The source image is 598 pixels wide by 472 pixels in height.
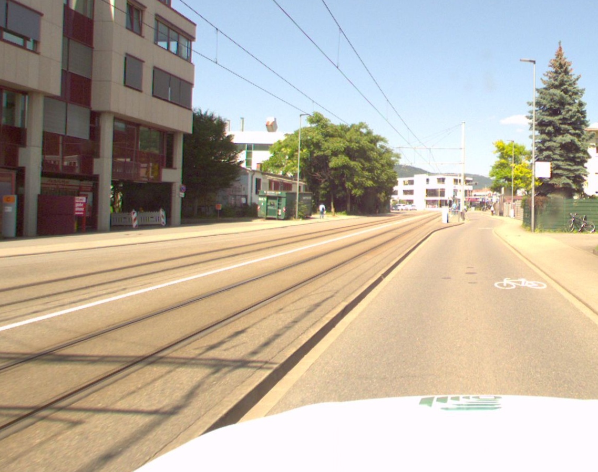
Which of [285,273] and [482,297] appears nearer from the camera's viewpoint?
[482,297]

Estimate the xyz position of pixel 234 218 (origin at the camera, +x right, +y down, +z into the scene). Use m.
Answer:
(-4.99, -1.61, 48.37)

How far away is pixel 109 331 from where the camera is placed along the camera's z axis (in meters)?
6.44

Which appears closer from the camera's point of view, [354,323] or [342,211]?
[354,323]

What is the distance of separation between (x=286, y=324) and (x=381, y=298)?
2616mm

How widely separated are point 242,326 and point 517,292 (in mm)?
4650

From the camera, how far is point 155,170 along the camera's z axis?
134ft

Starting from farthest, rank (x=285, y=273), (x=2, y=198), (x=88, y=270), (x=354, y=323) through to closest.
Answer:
(x=2, y=198), (x=88, y=270), (x=285, y=273), (x=354, y=323)

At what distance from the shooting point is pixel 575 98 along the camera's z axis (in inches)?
1201

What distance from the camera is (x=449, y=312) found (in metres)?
7.07

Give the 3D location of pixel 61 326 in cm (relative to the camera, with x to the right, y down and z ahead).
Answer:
(-246, 97, 680)

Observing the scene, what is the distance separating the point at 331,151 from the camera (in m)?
63.0

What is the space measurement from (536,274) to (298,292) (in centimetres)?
530

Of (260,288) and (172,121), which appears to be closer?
(260,288)

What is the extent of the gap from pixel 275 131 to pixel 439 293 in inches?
2933

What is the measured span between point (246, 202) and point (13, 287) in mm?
41110

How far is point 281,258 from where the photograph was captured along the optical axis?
14.0 metres

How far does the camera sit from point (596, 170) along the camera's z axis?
34872mm

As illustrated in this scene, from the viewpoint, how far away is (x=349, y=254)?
14840 millimetres

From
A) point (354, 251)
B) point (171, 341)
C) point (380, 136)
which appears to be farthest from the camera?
point (380, 136)

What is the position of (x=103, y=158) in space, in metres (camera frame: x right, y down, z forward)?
(-10.83, -4.64, 34.81)

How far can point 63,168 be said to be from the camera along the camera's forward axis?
33.0 meters

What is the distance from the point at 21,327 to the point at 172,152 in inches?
1431
